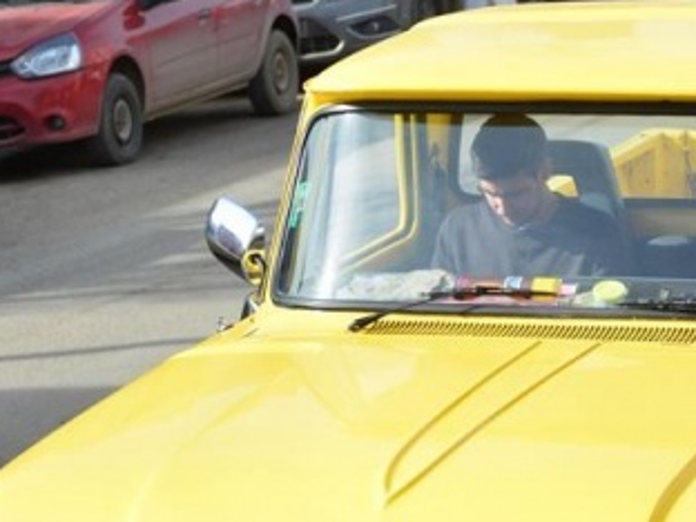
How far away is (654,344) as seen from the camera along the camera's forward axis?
6.05 m

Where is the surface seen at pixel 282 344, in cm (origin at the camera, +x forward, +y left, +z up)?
(638, 15, -19)

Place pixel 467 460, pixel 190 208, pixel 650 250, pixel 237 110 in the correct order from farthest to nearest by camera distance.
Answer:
pixel 237 110
pixel 190 208
pixel 650 250
pixel 467 460

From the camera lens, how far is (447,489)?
5.23 metres

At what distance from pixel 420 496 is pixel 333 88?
1.67 m

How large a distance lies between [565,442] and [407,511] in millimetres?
419

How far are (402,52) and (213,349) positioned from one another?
0.87m

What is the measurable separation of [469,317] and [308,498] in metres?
1.16

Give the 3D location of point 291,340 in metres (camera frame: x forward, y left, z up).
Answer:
(6.41, 0.13, -0.18)

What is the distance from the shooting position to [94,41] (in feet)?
61.4

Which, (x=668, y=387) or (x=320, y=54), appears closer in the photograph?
(x=668, y=387)

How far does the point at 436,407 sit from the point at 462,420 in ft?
0.35

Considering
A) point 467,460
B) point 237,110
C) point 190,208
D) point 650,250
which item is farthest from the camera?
point 237,110

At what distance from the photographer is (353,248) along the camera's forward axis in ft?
21.7

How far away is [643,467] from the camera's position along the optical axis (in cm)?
526

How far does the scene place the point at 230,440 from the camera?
18.6 feet

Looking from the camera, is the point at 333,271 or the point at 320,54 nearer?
the point at 333,271

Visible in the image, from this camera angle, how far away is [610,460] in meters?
5.30

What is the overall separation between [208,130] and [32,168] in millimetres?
1709

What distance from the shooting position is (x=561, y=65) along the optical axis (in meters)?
6.54

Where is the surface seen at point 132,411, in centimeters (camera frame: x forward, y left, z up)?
(604, 45, -31)

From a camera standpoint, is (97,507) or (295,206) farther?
(295,206)

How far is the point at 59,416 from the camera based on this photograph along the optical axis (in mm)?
11632
